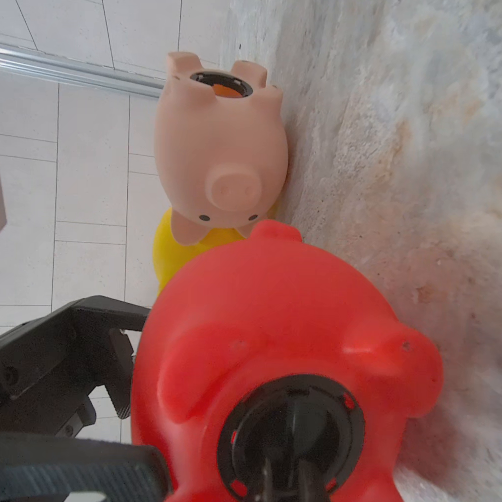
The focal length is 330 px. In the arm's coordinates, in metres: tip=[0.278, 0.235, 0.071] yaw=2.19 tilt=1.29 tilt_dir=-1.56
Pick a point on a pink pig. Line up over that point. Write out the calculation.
Pink pig: pixel (221, 158)
Going straight down, the gripper lands at: (341, 469)
Offset right in the picture ~ -0.119 m
Offset up in the picture ~ 0.144 m
Picture right, in the arm's axes = (cos(yaw), sin(yaw)) = (cos(2.19), sin(2.19)) = (-0.580, 0.814)
Picture up, in the arm's axes = (-sin(yaw), cos(yaw)) = (-0.814, -0.580)
Move = offset right * picture right + offset up * picture up = -0.119 * (-0.580, 0.814) + 0.144 * (-0.814, -0.580) = (-0.048, -0.180) m
New position = tip + move = (0.278, 0.235) + (-0.048, -0.180) = (0.230, 0.055) m
Length of the move = sqrt((-0.048)**2 + (-0.180)**2) = 0.186 m
Lined up to begin with (within 0.02 m)? 0.186 >= 0.02, so no
